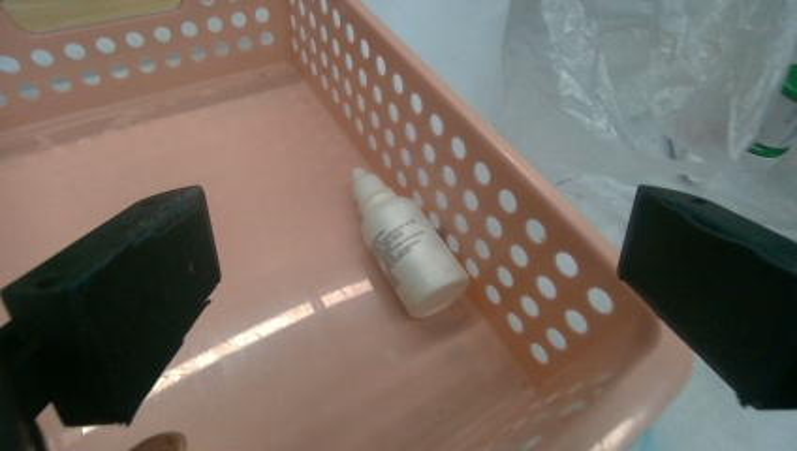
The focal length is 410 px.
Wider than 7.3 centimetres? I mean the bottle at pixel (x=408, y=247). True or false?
False
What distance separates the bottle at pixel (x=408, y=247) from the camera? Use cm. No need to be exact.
Its depth is about 18 centimetres.
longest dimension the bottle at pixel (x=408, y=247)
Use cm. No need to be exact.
Probably 8 centimetres.
